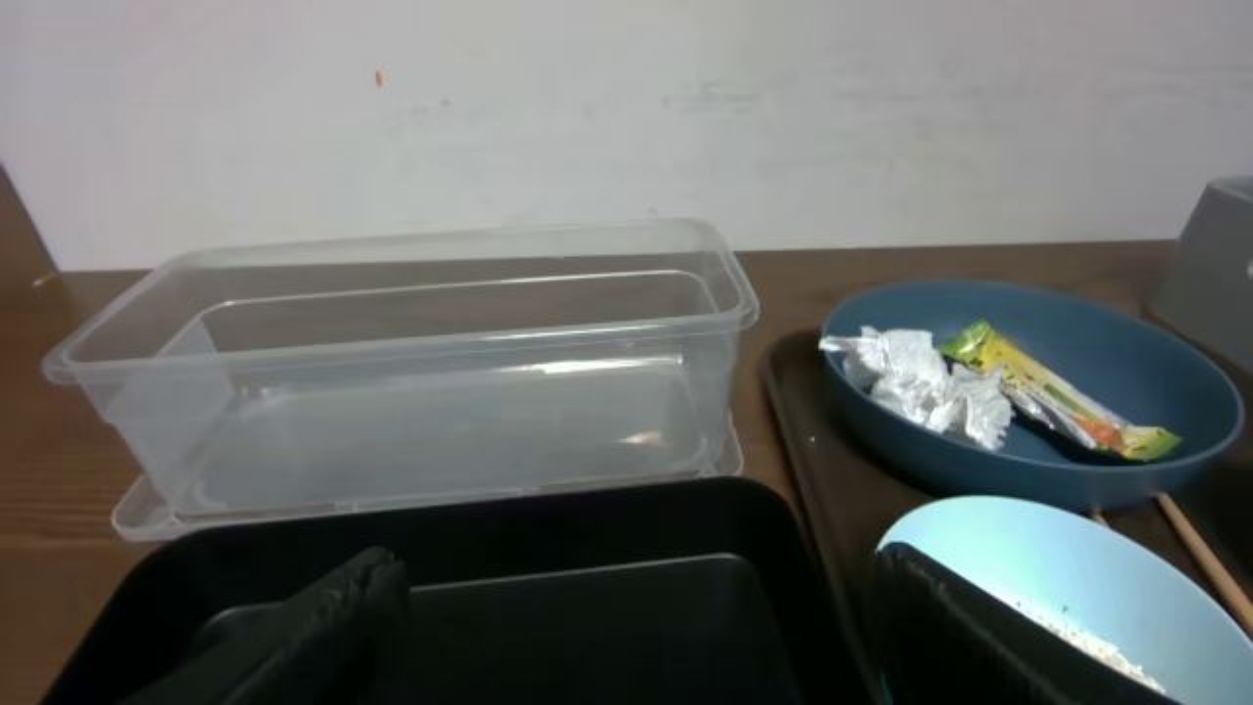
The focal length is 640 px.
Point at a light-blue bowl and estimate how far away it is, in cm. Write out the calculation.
Pixel: (1042, 557)
Edge pixels: (1066, 621), (1112, 532)
Apparent span = √((1112 − 1066)² + (621 − 532)²) = 100 px
Physical span ≈ 4.1 cm
Distance = focal length × physical span ÷ apparent span = 640 × 4.1 ÷ 100 = 26.2 cm
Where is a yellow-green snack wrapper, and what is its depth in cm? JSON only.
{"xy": [1046, 398], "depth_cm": 36.0}
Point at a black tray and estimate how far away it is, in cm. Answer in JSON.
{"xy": [615, 596], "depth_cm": 28.1}
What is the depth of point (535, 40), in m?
0.51
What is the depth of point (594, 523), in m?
0.29
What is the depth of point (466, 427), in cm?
31.0
